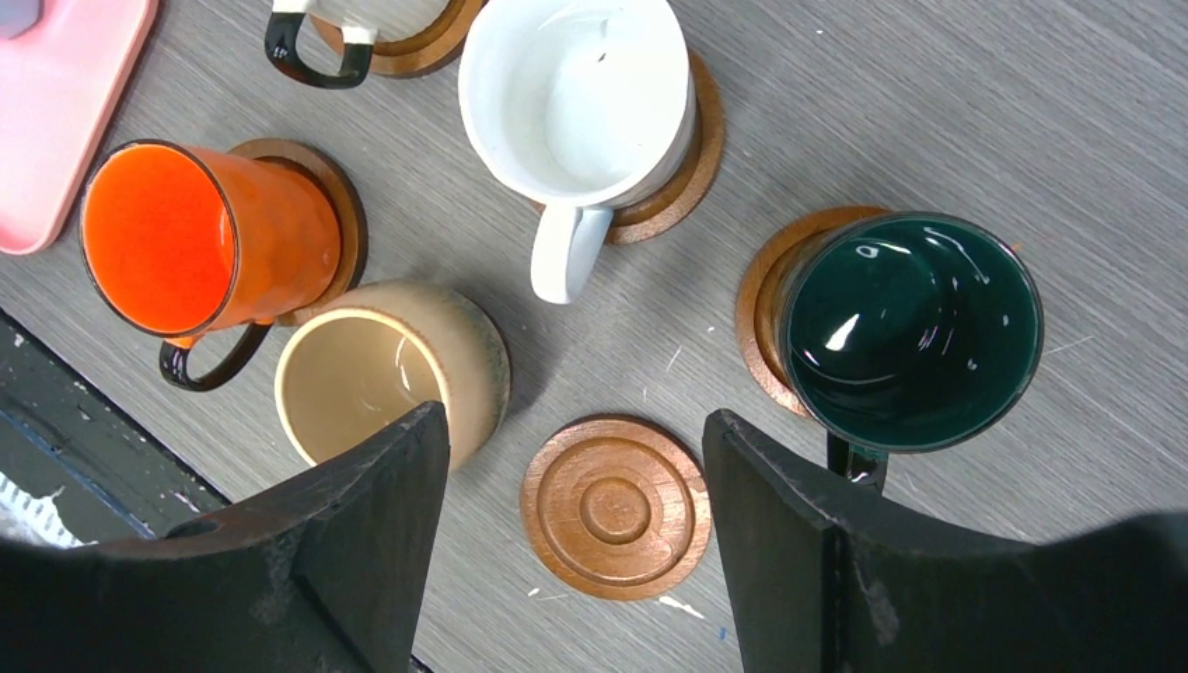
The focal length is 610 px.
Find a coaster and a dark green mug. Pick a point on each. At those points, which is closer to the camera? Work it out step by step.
Coaster: at (612, 491), depth ≈ 34.4 cm
Dark green mug: at (909, 321), depth ≈ 29.1 cm
Depths: 29.1 < 34.4
Closer: dark green mug
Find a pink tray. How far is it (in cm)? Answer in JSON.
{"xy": [67, 62], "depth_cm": 37.1}
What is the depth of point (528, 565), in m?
0.371
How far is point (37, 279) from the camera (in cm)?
40.8
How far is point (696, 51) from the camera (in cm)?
30.1
